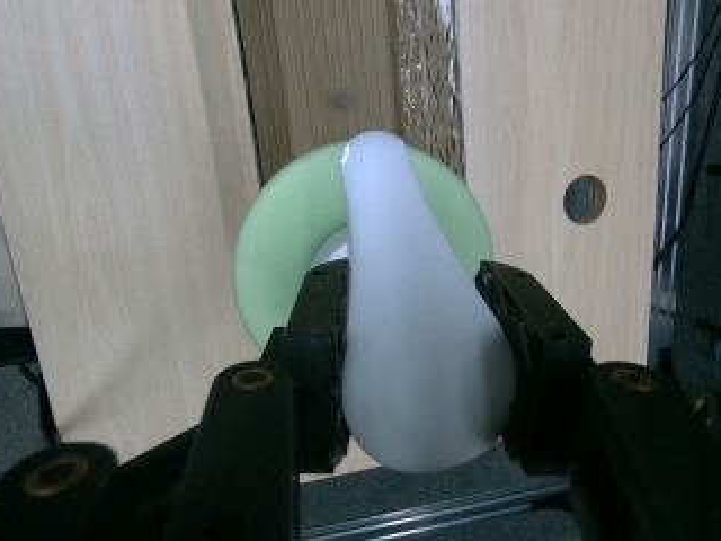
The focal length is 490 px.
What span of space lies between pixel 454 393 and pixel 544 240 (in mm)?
437

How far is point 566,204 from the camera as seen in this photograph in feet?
1.586

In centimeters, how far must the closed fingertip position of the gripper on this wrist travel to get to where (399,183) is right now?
2.9

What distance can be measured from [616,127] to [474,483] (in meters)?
1.120

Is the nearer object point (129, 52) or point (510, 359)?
point (510, 359)

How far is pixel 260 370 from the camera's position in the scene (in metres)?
0.074

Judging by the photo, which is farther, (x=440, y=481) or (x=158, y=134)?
(x=440, y=481)

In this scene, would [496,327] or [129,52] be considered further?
[129,52]

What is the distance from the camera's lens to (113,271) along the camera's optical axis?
41.1 centimetres

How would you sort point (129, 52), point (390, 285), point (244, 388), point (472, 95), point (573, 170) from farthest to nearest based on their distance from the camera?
point (573, 170) → point (472, 95) → point (129, 52) → point (390, 285) → point (244, 388)

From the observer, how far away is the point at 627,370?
73 millimetres

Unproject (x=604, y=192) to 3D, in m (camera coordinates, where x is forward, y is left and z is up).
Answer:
(0.485, -0.246, 0.078)

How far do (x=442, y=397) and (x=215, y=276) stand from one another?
37.4 centimetres

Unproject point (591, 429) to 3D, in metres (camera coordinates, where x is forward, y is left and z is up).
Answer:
(0.070, -0.034, -0.023)

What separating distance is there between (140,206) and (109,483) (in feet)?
1.266

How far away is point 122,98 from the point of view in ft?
1.261

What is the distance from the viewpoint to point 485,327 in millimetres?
86

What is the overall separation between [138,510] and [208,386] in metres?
0.405

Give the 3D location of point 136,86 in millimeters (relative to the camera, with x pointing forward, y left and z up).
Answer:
(384, 174, 143)

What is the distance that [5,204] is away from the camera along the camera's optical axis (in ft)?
1.263

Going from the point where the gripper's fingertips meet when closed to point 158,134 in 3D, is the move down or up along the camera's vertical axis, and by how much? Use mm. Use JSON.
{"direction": "up", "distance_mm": 116}

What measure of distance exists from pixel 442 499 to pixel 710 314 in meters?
0.902

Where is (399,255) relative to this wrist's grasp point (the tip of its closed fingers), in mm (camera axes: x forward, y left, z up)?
(-18, 4, 9)

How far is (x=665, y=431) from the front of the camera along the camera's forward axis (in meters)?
0.060

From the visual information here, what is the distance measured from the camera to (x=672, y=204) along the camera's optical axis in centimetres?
122.3

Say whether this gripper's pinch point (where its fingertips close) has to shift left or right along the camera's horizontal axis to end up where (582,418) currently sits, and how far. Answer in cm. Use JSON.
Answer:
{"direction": "right", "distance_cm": 2.3}

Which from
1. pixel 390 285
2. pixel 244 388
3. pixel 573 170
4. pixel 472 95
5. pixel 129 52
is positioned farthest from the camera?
pixel 573 170
